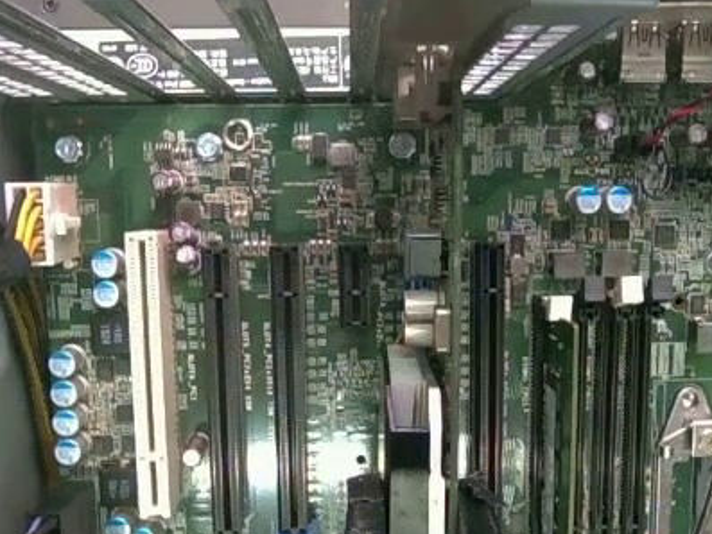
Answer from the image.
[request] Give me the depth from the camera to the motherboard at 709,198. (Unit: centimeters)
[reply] Somewhere near 21.8 cm.
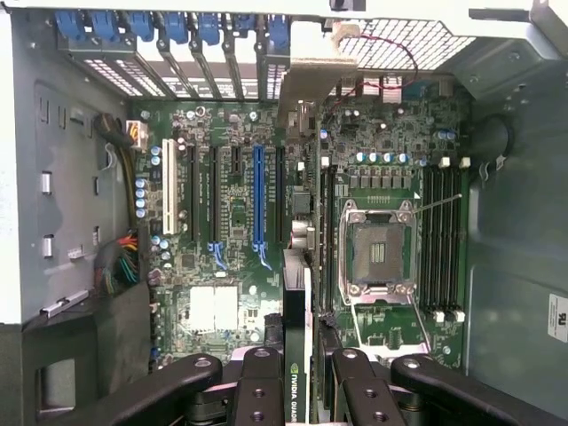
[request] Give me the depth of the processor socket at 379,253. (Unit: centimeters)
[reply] Somewhere near 34.0 cm.
